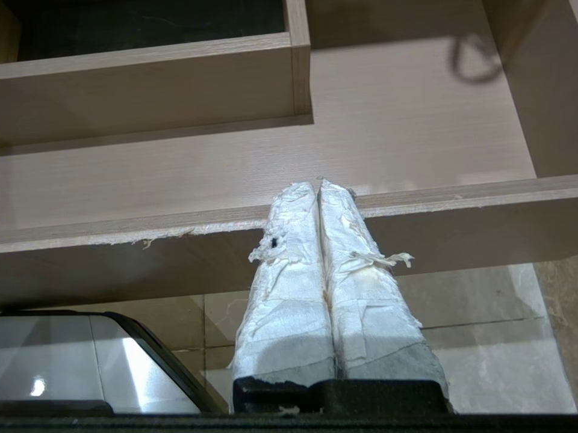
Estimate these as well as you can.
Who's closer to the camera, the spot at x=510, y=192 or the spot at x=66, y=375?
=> spot at x=510, y=192
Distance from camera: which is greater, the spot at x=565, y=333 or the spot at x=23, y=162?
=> spot at x=565, y=333
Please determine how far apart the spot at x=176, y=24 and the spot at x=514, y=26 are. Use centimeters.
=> 46
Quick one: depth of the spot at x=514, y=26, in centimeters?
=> 46
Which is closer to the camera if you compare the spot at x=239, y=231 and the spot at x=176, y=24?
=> spot at x=239, y=231
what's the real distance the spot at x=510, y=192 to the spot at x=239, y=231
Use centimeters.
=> 15
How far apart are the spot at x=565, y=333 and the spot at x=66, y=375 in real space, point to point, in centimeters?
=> 70
